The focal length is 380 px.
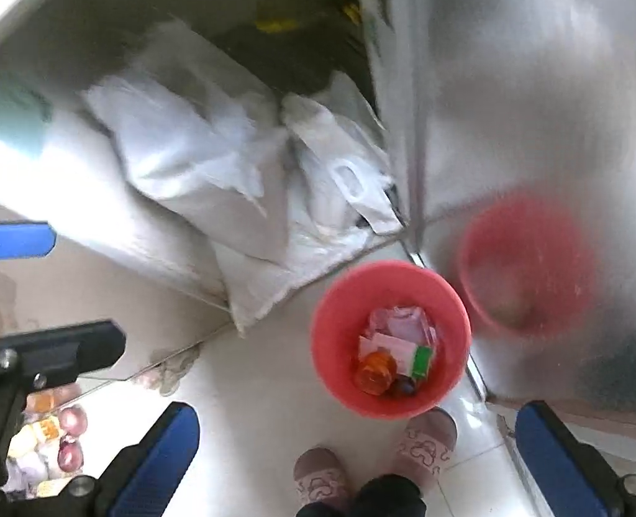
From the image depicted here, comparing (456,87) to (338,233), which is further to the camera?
(338,233)

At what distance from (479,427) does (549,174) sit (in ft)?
2.019

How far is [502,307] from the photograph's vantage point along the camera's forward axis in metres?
0.334

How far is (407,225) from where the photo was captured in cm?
57.3

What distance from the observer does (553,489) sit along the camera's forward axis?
66mm

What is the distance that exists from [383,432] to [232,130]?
22.94 inches

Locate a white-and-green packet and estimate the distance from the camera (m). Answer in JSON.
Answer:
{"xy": [415, 355], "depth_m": 0.613}

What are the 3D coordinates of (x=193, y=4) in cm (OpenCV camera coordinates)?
(-14.5, -28.4, 33.7)

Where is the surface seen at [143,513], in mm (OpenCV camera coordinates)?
(-43, 57, 67)

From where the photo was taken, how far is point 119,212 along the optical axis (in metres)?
0.418

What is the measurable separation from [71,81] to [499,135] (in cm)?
42.7

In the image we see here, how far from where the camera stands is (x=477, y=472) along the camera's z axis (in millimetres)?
587

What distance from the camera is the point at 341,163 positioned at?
0.525 meters

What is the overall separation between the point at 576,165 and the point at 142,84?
0.406 meters

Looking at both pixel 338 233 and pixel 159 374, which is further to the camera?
pixel 159 374

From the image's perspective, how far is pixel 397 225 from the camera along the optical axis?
0.598m

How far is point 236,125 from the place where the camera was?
41.2cm

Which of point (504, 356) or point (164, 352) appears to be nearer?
point (504, 356)
